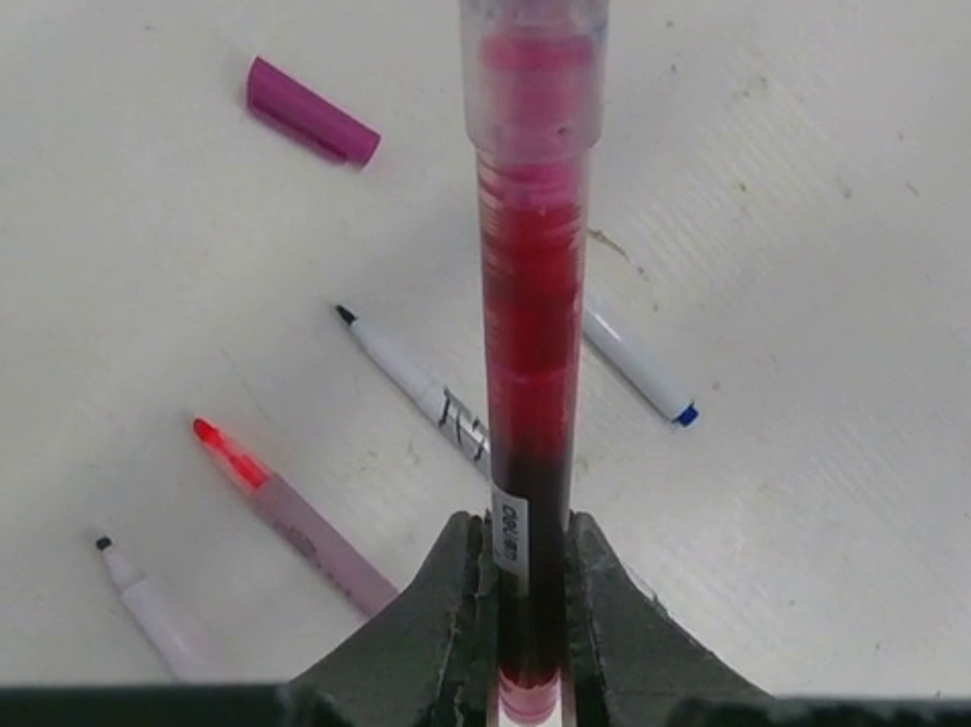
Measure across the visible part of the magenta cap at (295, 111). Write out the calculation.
Actual size ≈ 4.1 cm
Endpoints: (247, 80), (370, 160)
Size in the image = sqrt((370 - 247)^2 + (160 - 80)^2) = 147 px
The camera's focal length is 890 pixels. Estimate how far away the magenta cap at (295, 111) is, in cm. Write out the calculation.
Depth = focal length * actual size / size in the image = 890 * 4.1 / 147 = 24.8 cm
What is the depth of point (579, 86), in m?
0.071
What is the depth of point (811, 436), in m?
0.304
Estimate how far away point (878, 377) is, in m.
0.315
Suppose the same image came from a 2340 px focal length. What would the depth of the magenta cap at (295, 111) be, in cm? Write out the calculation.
Depth = focal length * actual size / size in the image = 2340 * 4.1 / 147 = 65.3 cm
